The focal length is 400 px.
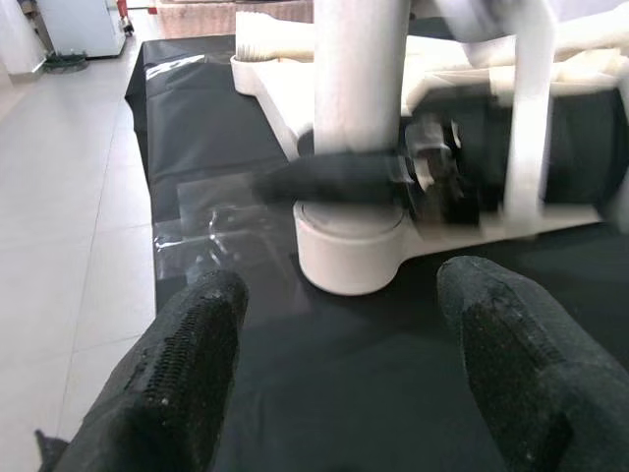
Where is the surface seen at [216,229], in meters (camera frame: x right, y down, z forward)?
(-0.068, -0.003, 0.273)

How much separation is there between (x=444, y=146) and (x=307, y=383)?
11.8 cm

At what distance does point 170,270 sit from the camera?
9.48 inches

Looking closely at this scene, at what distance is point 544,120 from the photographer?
0.127m

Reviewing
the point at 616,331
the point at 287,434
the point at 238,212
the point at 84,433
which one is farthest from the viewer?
the point at 238,212

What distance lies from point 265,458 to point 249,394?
0.094 feet

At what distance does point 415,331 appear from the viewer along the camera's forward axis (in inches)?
7.91

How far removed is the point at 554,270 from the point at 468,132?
137 mm

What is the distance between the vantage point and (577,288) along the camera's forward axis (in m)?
0.224

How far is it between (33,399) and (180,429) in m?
1.019

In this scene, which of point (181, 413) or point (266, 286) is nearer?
point (181, 413)

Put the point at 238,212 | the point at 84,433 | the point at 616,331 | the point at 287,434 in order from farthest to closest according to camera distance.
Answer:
the point at 238,212 > the point at 616,331 > the point at 287,434 > the point at 84,433

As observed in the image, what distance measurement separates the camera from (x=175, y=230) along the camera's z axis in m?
0.273

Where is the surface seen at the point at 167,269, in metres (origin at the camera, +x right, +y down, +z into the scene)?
(-0.090, 0.022, 0.242)

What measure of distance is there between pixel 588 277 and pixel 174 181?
0.301m

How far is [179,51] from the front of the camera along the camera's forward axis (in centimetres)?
65.8

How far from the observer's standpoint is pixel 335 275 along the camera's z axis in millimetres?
215

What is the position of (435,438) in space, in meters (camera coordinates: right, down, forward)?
(0.049, 0.083, 0.160)

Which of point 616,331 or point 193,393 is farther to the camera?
point 616,331

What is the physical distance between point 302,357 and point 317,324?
0.070ft

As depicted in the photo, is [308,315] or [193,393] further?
[308,315]

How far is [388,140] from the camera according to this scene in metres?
0.179

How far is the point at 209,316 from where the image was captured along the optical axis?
7.8 centimetres
